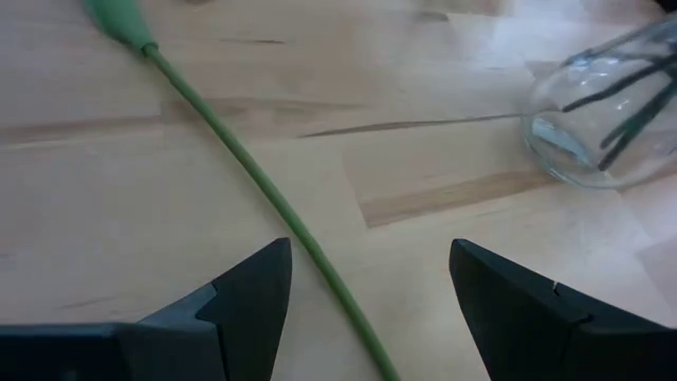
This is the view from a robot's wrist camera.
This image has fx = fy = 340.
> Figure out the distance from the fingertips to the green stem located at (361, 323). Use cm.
2.5 cm
